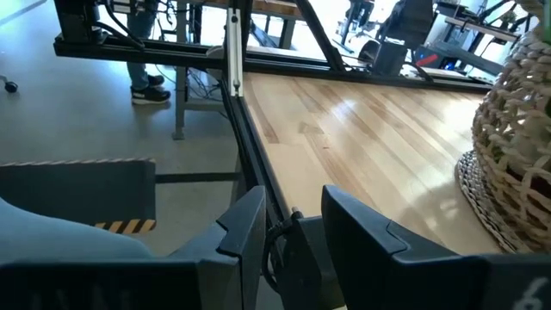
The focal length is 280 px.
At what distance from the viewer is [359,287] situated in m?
0.073

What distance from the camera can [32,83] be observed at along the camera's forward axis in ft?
6.235

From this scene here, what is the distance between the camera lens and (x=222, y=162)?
1.604m

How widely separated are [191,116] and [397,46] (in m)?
1.582

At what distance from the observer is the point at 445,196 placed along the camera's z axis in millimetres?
329

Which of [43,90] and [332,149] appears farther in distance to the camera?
[43,90]

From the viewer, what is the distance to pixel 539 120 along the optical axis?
24.8cm

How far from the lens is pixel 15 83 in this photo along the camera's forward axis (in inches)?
70.41

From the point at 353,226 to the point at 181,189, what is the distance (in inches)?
55.48

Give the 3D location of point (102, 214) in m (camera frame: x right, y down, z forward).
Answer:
(-0.716, 0.249, 1.161)

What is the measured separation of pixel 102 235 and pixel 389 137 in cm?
47.8

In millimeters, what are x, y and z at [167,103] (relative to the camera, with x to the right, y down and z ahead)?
(-770, -372, 2027)

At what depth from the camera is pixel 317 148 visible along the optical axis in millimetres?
359

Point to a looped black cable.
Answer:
(277, 245)

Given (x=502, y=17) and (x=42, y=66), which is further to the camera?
(x=502, y=17)

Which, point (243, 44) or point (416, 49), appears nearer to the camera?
point (243, 44)

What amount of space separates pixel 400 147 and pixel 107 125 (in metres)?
1.756

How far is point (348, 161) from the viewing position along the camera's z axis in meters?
0.348
